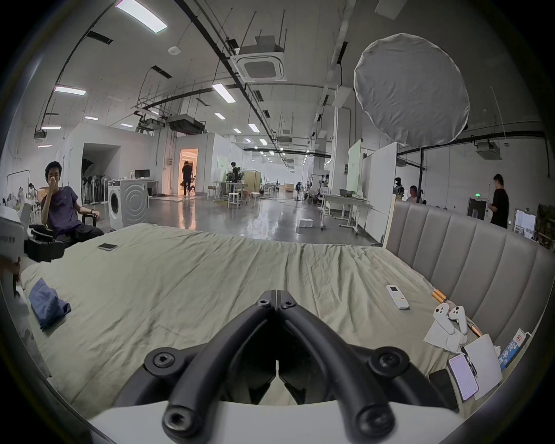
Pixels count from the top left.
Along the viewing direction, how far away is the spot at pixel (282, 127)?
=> approximately 7.3 meters
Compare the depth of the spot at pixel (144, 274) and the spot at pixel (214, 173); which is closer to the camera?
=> the spot at pixel (144, 274)
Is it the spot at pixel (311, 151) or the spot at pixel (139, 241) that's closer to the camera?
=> the spot at pixel (139, 241)
